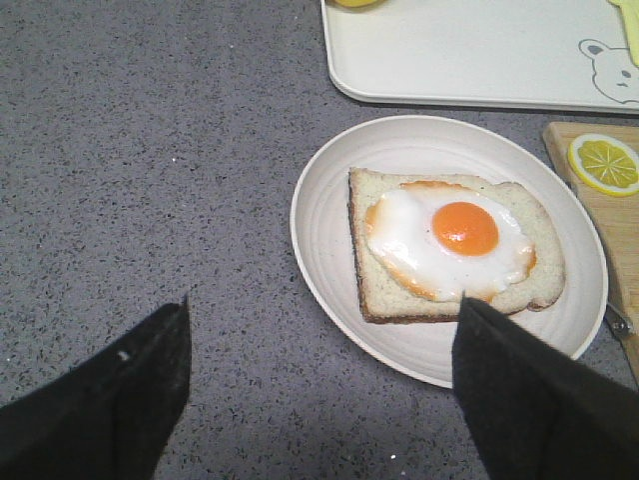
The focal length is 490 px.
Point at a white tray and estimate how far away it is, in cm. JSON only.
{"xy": [469, 51], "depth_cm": 45.5}
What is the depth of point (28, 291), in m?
0.28
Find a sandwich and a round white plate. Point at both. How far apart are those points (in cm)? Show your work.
Sandwich: pixel (454, 245), depth: about 29.9 cm
Round white plate: pixel (329, 214), depth: about 32.8 cm
Gap in the image plane: about 7.8 cm
Depth gap = 32.8 - 29.9 = 2.9 cm
Distance = sqrt(gap in the image plane^2 + depth gap^2) = sqrt(7.8^2 + 2.9^2) = 8.3 cm
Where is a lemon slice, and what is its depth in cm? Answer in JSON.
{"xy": [604, 163], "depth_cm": 36.6}
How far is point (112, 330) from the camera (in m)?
0.27
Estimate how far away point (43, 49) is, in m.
0.39
